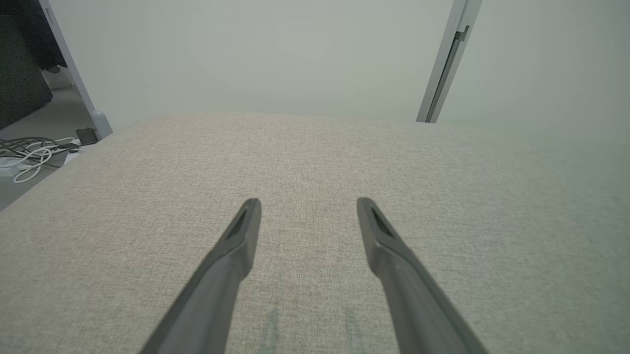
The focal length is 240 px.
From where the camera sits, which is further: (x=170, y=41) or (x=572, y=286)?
(x=170, y=41)

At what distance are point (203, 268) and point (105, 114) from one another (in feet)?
3.08

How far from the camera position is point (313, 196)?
0.23m

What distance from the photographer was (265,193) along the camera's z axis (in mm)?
236

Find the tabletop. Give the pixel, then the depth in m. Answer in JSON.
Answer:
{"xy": [315, 148], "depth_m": 0.314}

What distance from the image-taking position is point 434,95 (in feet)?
2.27

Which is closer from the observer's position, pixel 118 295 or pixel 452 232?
pixel 118 295

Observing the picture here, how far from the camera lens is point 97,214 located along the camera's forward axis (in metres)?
0.21

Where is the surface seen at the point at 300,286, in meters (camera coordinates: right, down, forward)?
(-0.010, 0.068, 0.167)

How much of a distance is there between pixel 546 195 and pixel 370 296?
239 mm

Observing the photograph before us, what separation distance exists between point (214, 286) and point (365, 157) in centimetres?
25.6

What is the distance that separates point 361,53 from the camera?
60.9cm

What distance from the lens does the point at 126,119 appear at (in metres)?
0.73

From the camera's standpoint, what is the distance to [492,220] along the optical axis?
219 mm

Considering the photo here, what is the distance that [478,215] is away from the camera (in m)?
0.22

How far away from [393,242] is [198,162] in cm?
26.1

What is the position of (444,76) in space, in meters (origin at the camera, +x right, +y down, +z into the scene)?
(0.356, -0.310, 0.659)

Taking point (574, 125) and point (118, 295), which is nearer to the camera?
point (118, 295)
